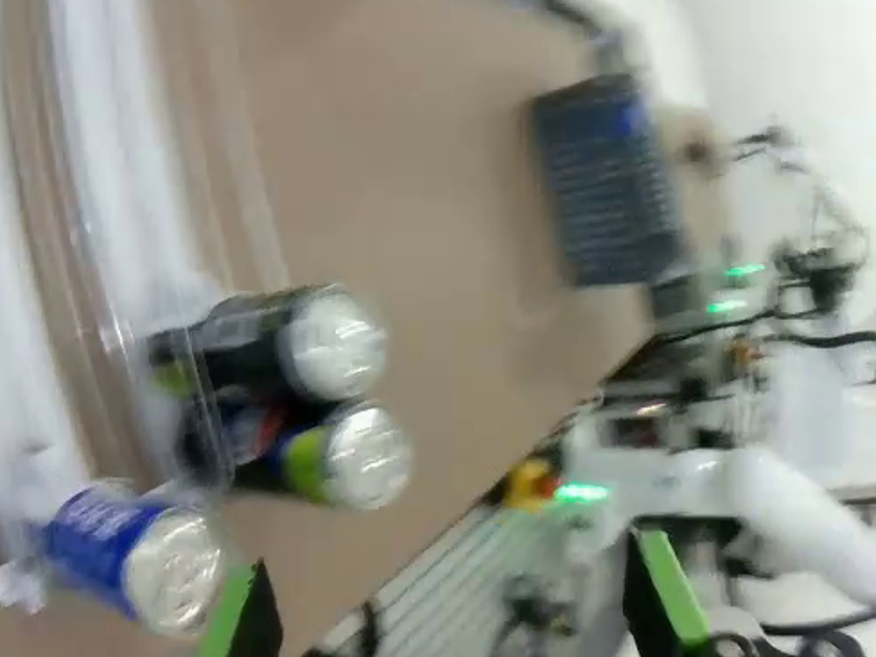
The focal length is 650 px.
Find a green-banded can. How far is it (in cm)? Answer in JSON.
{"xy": [304, 343], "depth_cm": 28.8}
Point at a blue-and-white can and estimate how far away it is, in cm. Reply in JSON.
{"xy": [148, 555], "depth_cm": 21.9}
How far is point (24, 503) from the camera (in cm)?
29.3
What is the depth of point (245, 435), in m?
0.332
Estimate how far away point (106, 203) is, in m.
0.348
